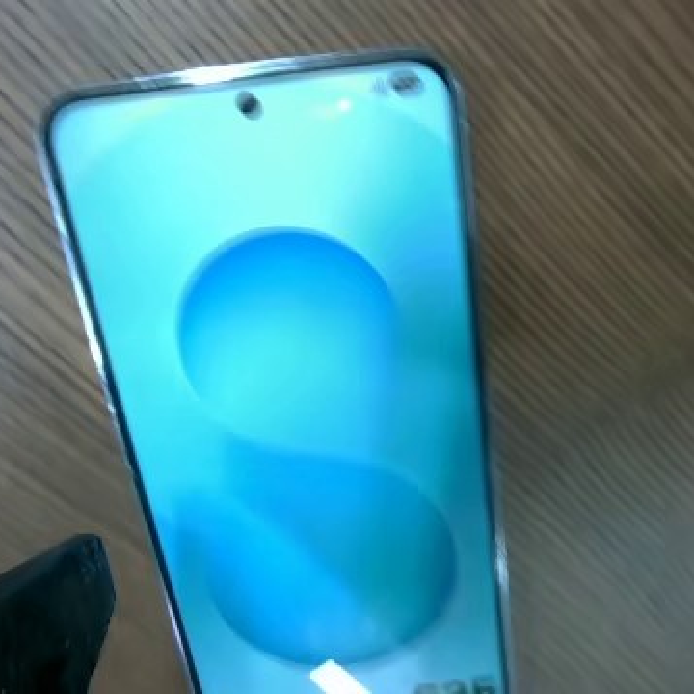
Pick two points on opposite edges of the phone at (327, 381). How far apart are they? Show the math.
Real size ≈ 7.1 cm
Endpoints: (109, 402), (479, 368)
Size in pixels = √((479 - 109)² + (402 - 368)²) = 372 px
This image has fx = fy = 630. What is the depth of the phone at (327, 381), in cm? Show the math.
Depth = focal length · real size / size in pixels = 630 · 7.1 / 372 = 12.0 cm
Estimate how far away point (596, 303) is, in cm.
12.7
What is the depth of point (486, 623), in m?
0.137
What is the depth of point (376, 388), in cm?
12.1
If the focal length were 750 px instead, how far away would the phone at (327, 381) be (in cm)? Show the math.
Depth = focal length · real size / size in pixels = 750 · 7.1 / 372 = 14.3 cm
